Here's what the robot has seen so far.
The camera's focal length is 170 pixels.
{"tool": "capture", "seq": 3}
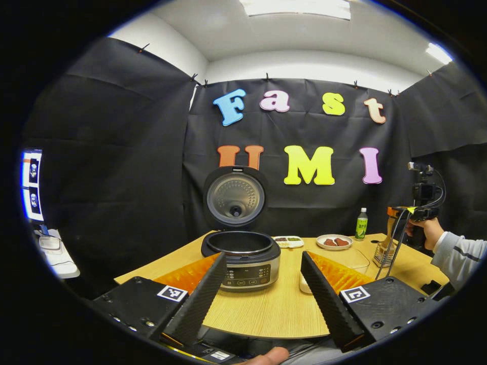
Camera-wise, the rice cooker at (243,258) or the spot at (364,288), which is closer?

the spot at (364,288)

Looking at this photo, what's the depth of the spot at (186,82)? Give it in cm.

roughly 105 centimetres

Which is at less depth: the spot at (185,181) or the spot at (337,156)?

the spot at (337,156)

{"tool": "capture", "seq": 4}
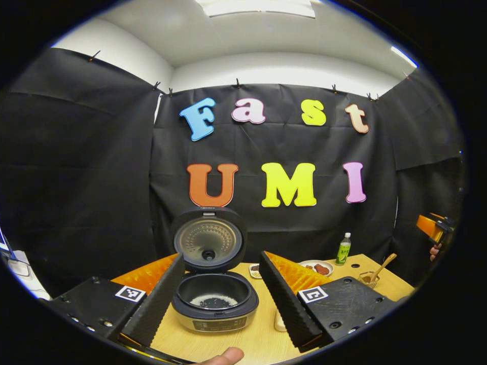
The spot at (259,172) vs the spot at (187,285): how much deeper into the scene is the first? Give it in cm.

roughly 60 centimetres

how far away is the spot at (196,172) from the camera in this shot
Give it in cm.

roughly 93 centimetres

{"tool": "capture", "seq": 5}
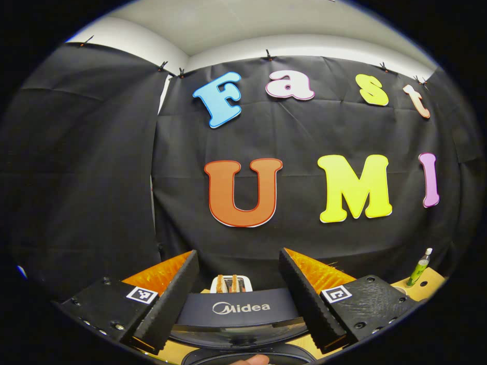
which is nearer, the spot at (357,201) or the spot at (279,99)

the spot at (357,201)

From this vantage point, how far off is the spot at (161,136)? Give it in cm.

roughly 71 centimetres

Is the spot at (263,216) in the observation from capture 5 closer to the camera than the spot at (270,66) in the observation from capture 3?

yes

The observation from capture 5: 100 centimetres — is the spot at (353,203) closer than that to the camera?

yes

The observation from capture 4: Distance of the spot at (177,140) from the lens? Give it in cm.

roughly 97 centimetres

